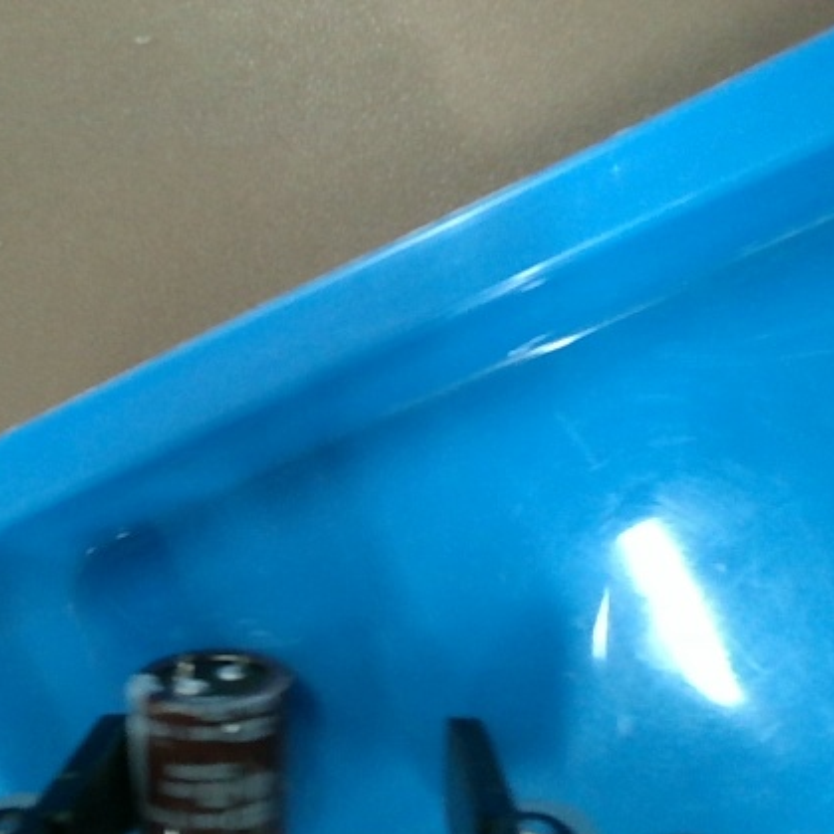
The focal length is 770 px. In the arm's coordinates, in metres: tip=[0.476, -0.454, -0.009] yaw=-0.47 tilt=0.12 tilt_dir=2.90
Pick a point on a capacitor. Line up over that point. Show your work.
Capacitor: pixel (208, 711)
Going straight down, the gripper lands at: (288, 777)
Error right in the image: about -0.007 m
Error up in the image: about 0.028 m
Image right, in the arm's axes = (cos(yaw), sin(yaw)) = (cos(-0.47), sin(-0.47)) = (0.892, -0.453)
Image up, in the arm's axes = (-sin(yaw), cos(yaw)) = (0.453, 0.892)
Move = error right * image right + error up * image up = -0.007 * (0.892, -0.453) + 0.028 * (0.453, 0.892) = (0.006, 0.028) m
Goal = tip + move = (0.476, -0.454) + (0.006, 0.028) = (0.482, -0.426) m
Length of the move = sqrt(0.006^2 + 0.028^2) = 0.029 m
Lined up already (within 0.02 m)? 0.029 >= 0.02, so no
